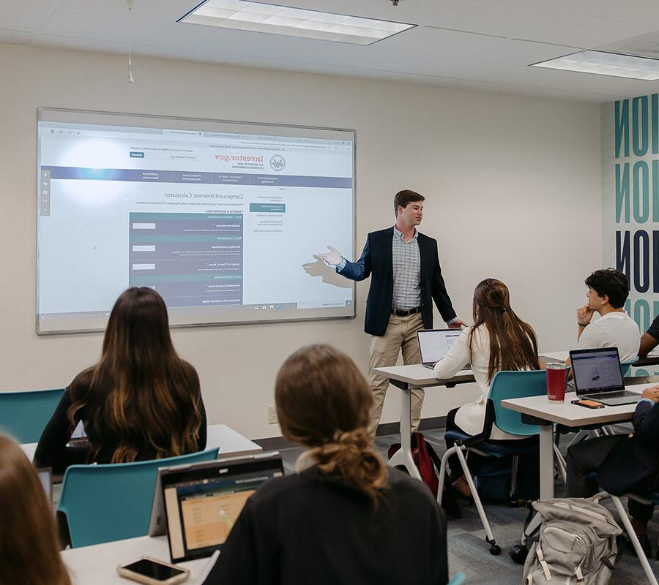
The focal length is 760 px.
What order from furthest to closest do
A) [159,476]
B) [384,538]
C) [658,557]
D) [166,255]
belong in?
[166,255] > [658,557] > [159,476] > [384,538]

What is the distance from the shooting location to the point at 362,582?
1388 millimetres

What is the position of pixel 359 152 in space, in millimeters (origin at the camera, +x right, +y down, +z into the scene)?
(234, -1079, 5824)

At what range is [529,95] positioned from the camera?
6.50 meters

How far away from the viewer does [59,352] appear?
193 inches

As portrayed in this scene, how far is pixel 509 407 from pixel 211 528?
1985 millimetres

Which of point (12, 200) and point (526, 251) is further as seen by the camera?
point (526, 251)

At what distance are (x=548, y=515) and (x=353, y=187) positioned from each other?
128 inches

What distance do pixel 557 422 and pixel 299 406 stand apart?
2096 millimetres

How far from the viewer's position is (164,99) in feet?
16.9

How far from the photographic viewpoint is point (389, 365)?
5.61 metres

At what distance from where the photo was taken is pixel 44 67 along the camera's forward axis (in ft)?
15.7

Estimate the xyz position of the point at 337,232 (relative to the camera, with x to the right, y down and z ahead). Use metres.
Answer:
(0.06, -0.45, 5.75)

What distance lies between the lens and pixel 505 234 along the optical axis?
255 inches

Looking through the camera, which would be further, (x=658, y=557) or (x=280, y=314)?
(x=280, y=314)

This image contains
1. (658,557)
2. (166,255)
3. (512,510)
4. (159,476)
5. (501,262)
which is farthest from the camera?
(501,262)

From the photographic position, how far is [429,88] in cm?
611

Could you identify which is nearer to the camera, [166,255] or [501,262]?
[166,255]

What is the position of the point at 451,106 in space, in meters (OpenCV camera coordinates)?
(1.00, -1.53, 6.20)

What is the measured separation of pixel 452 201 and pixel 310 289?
1478 mm

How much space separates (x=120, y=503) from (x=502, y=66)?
438cm

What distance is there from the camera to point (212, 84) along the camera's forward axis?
5.29 m

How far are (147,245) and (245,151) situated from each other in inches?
38.8
